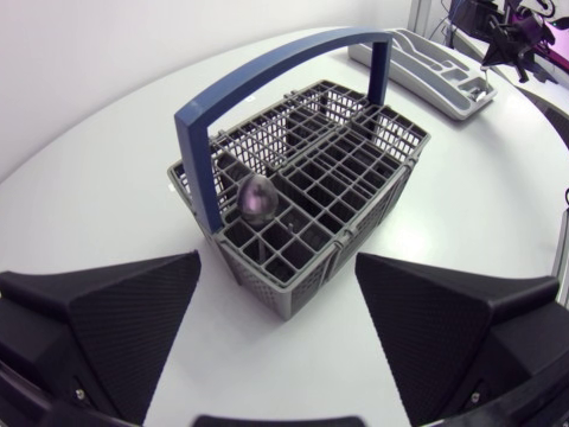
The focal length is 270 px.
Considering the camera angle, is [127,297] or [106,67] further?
[106,67]

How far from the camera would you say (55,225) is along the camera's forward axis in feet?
1.061

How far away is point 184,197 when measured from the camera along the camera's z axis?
0.205 meters

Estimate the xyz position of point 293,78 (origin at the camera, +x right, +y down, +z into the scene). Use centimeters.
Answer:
(2.0, -28.6, 52.1)

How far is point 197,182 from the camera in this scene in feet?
0.473

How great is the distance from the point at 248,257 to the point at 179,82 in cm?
53.9

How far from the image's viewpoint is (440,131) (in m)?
0.428

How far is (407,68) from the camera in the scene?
20.86 inches

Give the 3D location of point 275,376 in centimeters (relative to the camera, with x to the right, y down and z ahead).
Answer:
(-0.8, 16.1, 23.0)

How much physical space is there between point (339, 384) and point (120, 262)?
0.962 ft

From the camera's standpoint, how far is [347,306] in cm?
26.9

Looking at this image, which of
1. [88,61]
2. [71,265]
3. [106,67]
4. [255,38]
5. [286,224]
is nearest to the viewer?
[286,224]

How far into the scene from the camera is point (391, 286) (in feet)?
0.282

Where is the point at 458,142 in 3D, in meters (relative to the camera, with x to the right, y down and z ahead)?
(0.323, -0.124, 0.410)

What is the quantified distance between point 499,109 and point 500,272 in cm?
48.3

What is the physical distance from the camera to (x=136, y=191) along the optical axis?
0.359 m

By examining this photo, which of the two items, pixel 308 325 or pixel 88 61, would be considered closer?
pixel 308 325

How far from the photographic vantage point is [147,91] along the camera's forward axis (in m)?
0.525

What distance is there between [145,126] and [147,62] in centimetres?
22.1

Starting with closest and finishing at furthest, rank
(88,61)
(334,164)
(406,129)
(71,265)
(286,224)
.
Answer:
(286,224) → (334,164) → (406,129) → (71,265) → (88,61)

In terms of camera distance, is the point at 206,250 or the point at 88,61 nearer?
the point at 206,250

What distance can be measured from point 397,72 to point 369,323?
19.84 inches

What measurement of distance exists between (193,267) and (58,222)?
40.0cm
